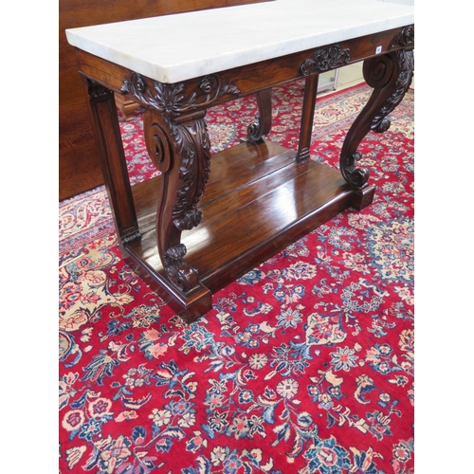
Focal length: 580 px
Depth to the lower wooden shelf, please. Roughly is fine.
213 centimetres
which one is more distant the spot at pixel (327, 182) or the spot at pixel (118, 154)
the spot at pixel (327, 182)
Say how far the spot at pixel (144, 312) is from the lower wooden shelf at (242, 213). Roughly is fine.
52 centimetres
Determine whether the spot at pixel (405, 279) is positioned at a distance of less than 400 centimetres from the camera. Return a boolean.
true
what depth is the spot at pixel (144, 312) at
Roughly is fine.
188 centimetres
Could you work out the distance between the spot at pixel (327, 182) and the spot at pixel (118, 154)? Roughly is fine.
89 centimetres
